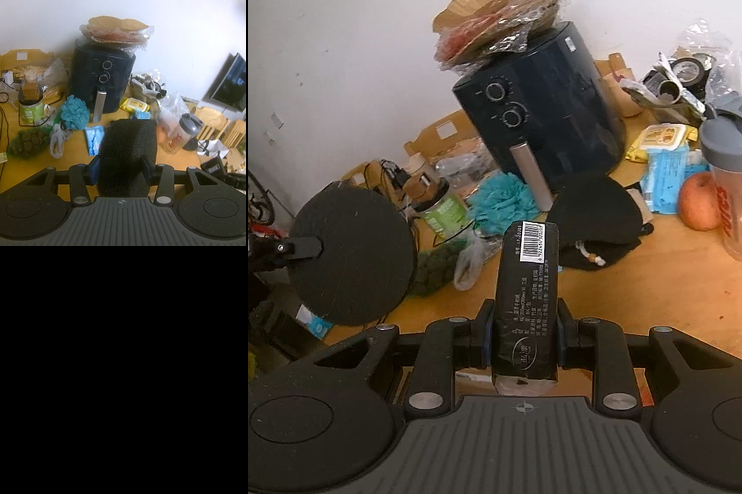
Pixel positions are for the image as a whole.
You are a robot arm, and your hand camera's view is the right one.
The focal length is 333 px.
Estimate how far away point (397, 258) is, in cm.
25.7
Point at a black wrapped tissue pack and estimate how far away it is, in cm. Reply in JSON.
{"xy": [528, 291], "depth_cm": 12.6}
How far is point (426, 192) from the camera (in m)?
0.630
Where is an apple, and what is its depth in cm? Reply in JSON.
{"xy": [700, 203], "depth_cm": 37.3}
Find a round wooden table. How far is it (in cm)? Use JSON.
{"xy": [726, 318], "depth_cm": 30.2}
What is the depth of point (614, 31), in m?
0.676
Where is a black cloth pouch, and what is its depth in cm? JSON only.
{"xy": [594, 220], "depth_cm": 40.2}
